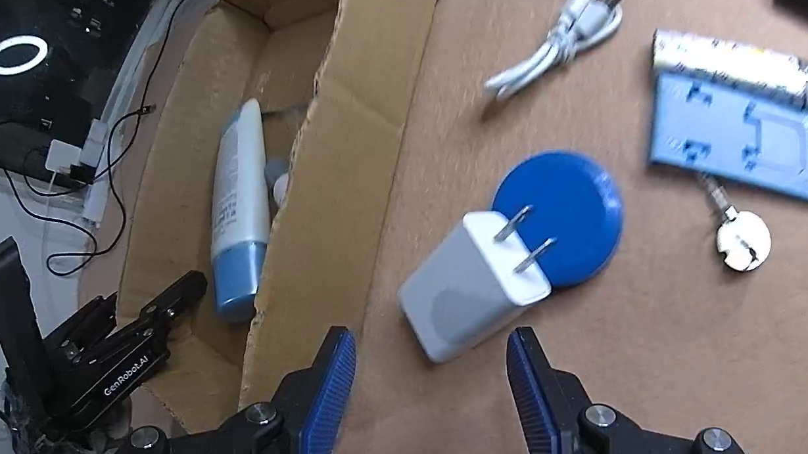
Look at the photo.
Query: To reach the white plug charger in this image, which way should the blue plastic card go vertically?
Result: down
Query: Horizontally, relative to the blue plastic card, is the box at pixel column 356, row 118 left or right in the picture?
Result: left
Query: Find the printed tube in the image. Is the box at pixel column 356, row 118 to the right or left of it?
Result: left
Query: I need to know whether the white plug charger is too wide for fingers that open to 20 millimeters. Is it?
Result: yes
